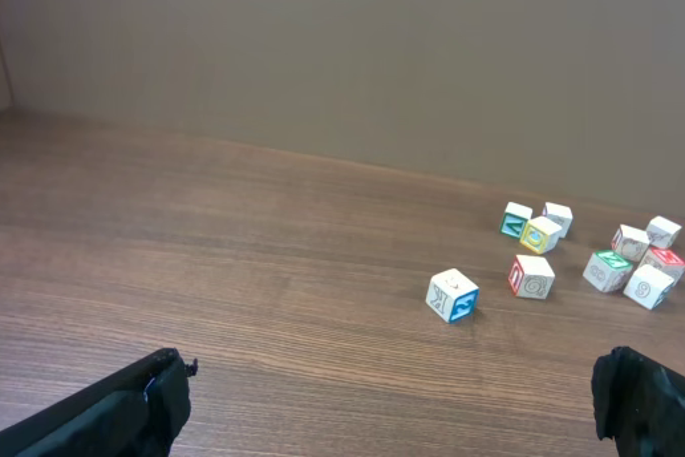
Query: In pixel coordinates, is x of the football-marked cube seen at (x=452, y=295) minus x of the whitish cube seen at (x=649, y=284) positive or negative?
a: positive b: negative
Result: b
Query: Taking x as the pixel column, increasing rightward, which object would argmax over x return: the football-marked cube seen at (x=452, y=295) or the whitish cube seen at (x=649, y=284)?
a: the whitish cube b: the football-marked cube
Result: a
